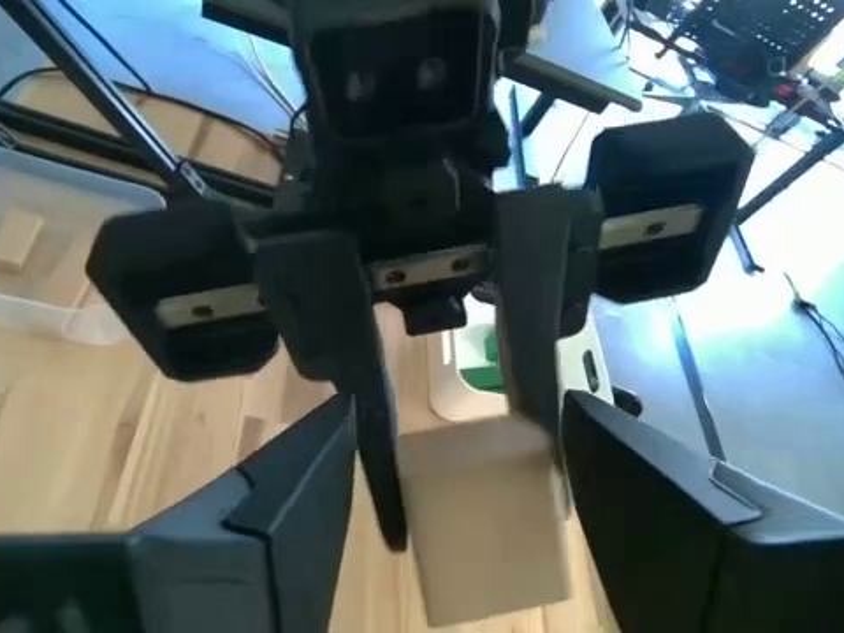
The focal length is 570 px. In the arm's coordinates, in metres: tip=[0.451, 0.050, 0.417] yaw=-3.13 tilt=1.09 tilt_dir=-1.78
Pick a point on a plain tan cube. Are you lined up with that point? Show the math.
Plain tan cube: pixel (479, 477)
Where the gripper would land if lowered straight down: (433, 446)
Error right in the picture ≈ 0.007 m
Error up in the picture ≈ -0.007 m
Picture right, in the arm's axes = (cos(yaw), sin(yaw)) = (cos(-3.13), sin(-3.13)) = (-1.000, -0.012)
Picture up, in the arm's axes = (-sin(yaw), cos(yaw)) = (0.012, -1.000)
Move = error right × picture right + error up × picture up = 0.007 × (-1.000, -0.012) + (-0.007) × (0.012, -1.000) = (-0.007, 0.007) m
Target = tip + move = (0.451, 0.050) + (-0.007, 0.007) = (0.444, 0.057) m
Distance to move = √((-0.007)² + 0.007²) = 0.010 m
Lined up (within 0.02 m)? 0.010 < 0.02, so yes
